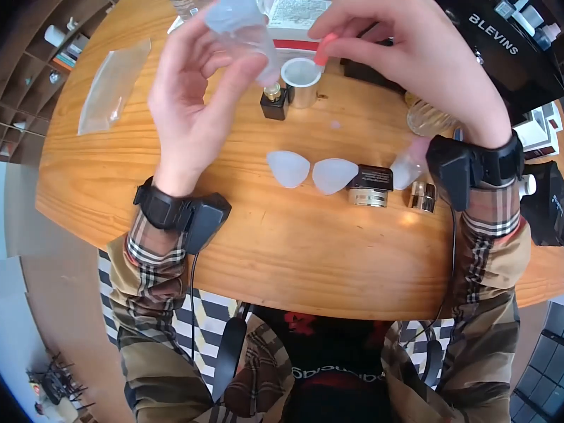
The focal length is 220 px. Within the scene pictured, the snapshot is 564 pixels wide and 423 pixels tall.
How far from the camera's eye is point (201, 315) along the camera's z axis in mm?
1041

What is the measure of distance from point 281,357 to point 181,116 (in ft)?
1.197

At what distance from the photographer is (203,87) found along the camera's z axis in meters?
0.144

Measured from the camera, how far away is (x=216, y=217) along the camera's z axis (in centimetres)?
20.0

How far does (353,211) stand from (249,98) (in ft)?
0.644

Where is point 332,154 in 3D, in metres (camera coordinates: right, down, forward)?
(0.059, -0.068, 0.247)

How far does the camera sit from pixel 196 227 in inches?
8.01

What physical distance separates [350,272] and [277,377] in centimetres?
20.8

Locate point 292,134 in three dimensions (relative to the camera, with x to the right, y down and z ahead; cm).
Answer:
(1.2, -9.4, 25.3)

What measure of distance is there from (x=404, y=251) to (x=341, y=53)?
0.230m

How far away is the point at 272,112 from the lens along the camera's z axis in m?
0.234

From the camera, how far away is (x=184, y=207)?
20.1cm

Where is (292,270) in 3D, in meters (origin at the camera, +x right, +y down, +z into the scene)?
(0.012, 0.070, 0.253)

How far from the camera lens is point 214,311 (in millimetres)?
1028

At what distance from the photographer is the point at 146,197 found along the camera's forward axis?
6.88 inches

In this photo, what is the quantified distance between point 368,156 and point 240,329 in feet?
1.324

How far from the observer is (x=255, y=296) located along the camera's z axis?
25.6 cm

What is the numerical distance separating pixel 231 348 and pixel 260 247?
0.278 meters
